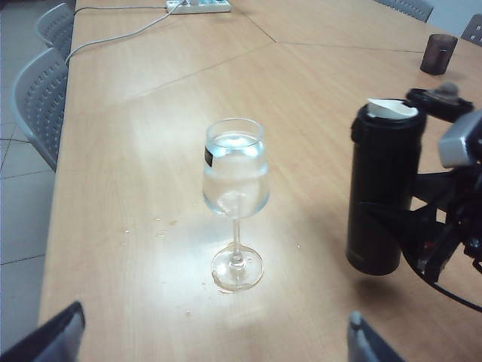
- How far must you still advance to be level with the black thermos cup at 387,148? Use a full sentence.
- The approach-axis offset between the TCP and the black thermos cup at 387,148 is 9.5 inches.
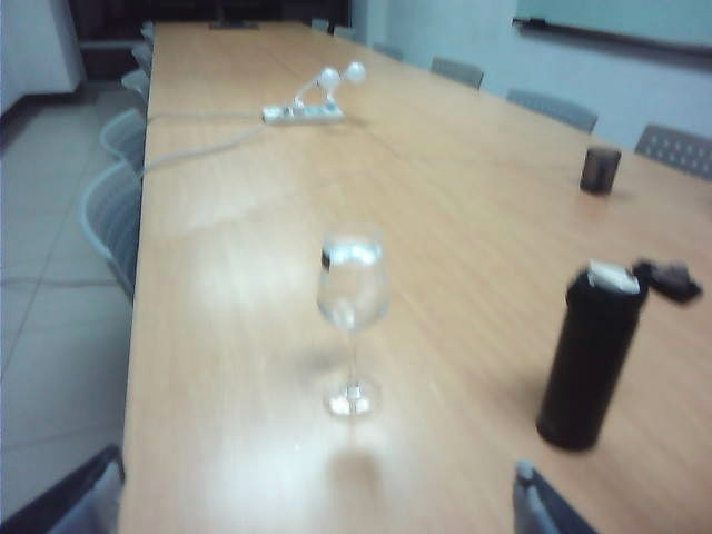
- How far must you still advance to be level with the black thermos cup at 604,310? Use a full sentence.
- The approach-axis offset between the TCP and the black thermos cup at 604,310 is 11.8 inches.
